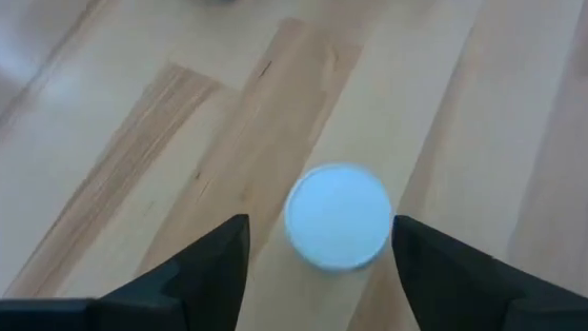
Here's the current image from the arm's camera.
Prompt: How far away from the viewer does pixel (274, 58) sit? Use a full sentence.
Response: In camera coordinates, pixel (274, 58) has a depth of 16.8 centimetres.

Prompt: Depth to pixel (410, 222), please. Use a full sentence.
Response: The distance from the camera to pixel (410, 222) comes out to 9.8 centimetres.

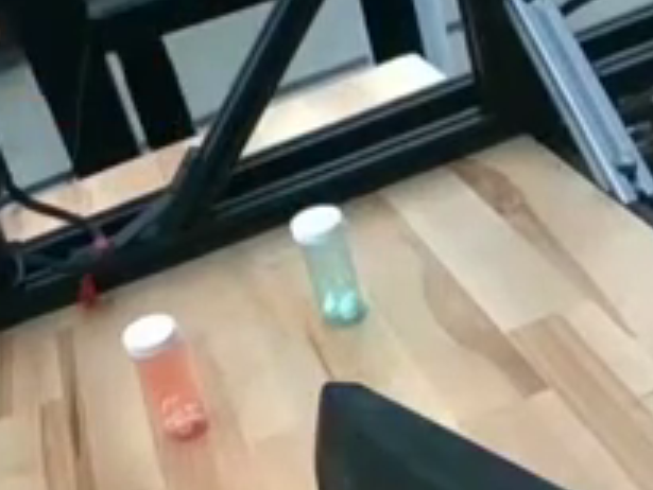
Prompt: How far away from the viewer does pixel (243, 361) sit? Use a full sentence.
Response: In camera coordinates, pixel (243, 361) has a depth of 55.5 centimetres.

Prompt: Depth to pixel (135, 112), please. Use a full sentence.
Response: The distance from the camera to pixel (135, 112) comes out to 108.5 centimetres.

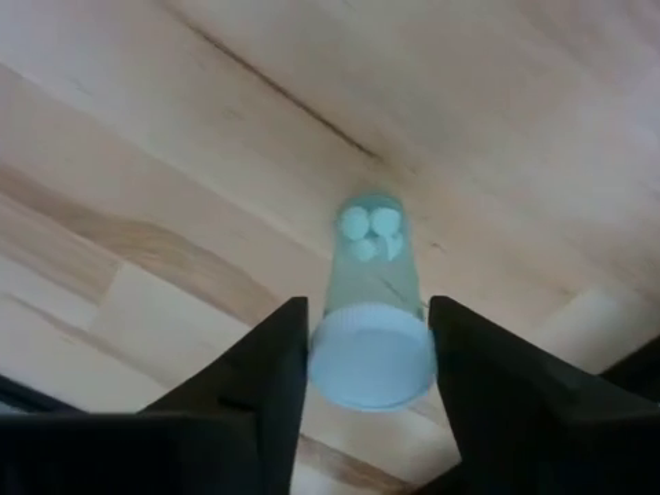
Prompt: How far away from the viewer does pixel (523, 226) sit? Use a full sentence.
Response: In camera coordinates, pixel (523, 226) has a depth of 14.1 centimetres.

Prompt: Depth to pixel (558, 288), please. Use a full sentence.
Response: The distance from the camera to pixel (558, 288) comes out to 15.2 centimetres.

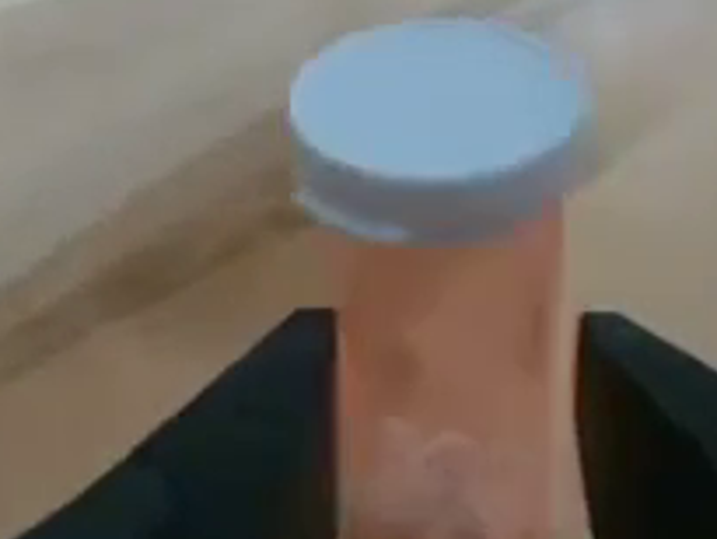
Prompt: How far away from the viewer does the translucent pink cylindrical bottle at (438, 362) sit? Use a full sentence.
Response: In camera coordinates, the translucent pink cylindrical bottle at (438, 362) has a depth of 10.0 centimetres.

Prompt: Depth to pixel (173, 481), please. Use a full sentence.
Response: The distance from the camera to pixel (173, 481) comes out to 7.2 centimetres.

